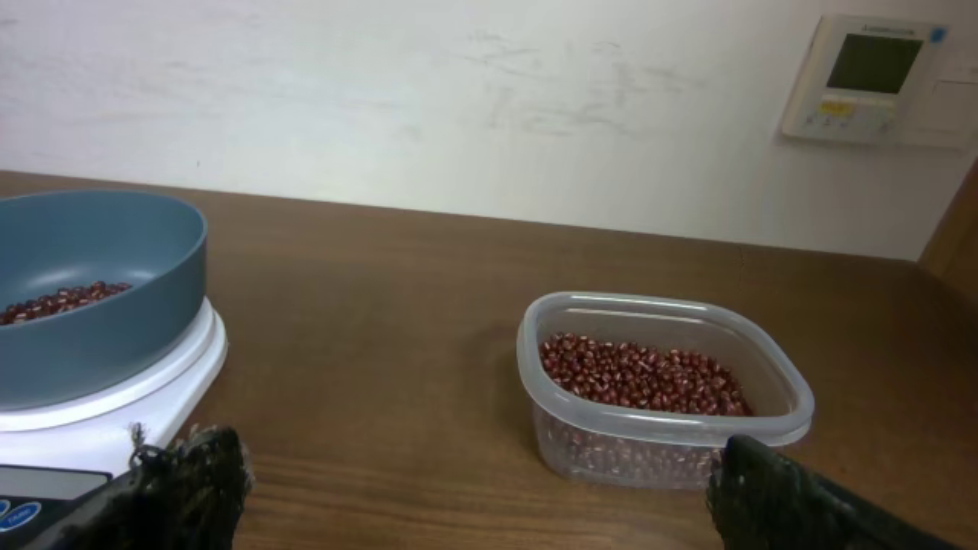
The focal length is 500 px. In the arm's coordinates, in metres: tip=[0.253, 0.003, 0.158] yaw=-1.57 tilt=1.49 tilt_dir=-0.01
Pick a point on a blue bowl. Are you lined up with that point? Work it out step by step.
Blue bowl: pixel (83, 237)
Spot straight below the gripper: below the image
Offset right in the image ≈ -0.272 m
Offset up in the image ≈ 0.240 m
Image right, in the arm's axes = (cos(yaw), sin(yaw)) = (cos(-1.57), sin(-1.57)) = (0.001, -1.000)
Image up, in the arm's axes = (-sin(yaw), cos(yaw)) = (1.000, 0.001)
Move = offset right × image right + offset up × image up = -0.272 × (0.001, -1.000) + 0.240 × (1.000, 0.001) = (0.240, 0.272) m
Target = tip + move = (0.253, 0.003) + (0.240, 0.272) = (0.493, 0.275) m
Length of the move = √(0.240² + 0.272²) = 0.363 m
Lined up (within 0.02 m)? 0.363 ≥ 0.02, so no
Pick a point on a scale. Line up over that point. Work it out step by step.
Scale: pixel (66, 440)
Spot straight below the gripper: below the image
Offset right in the image ≈ -0.208 m
Offset up in the image ≈ 0.114 m
Image right, in the arm's axes = (cos(yaw), sin(yaw)) = (cos(-1.57), sin(-1.57)) = (0.001, -1.000)
Image up, in the arm's axes = (-sin(yaw), cos(yaw)) = (1.000, 0.001)
Move = offset right × image right + offset up × image up = -0.208 × (0.001, -1.000) + 0.114 × (1.000, 0.001) = (0.114, 0.208) m
Target = tip + move = (0.253, 0.003) + (0.114, 0.208) = (0.367, 0.211) m
Length of the move = √(0.114² + 0.208²) = 0.237 m
Lined up already (within 0.02 m)? 0.237 ≥ 0.02, so no
